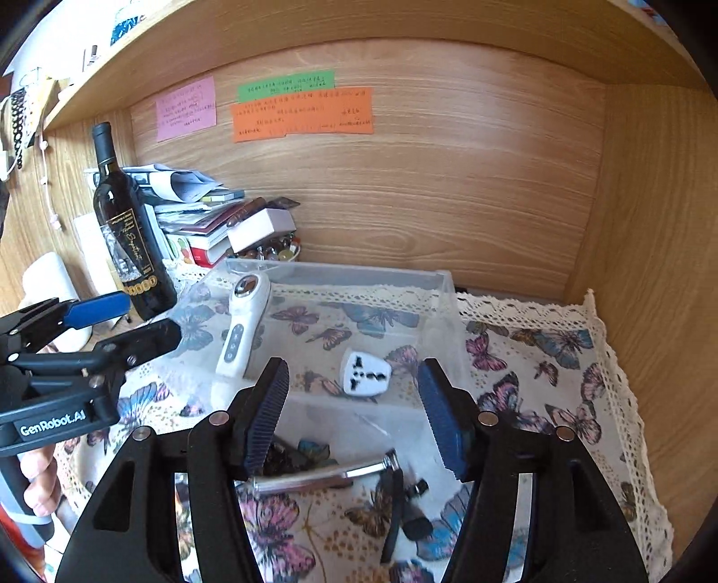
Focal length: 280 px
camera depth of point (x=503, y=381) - 0.237 metres
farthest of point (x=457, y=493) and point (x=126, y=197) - Point (x=126, y=197)
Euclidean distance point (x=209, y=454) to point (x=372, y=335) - 0.251 metres
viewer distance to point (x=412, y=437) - 0.198 metres
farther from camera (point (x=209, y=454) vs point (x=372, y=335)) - Point (x=372, y=335)
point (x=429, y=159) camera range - 0.306 metres
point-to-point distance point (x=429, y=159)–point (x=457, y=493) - 0.350 metres
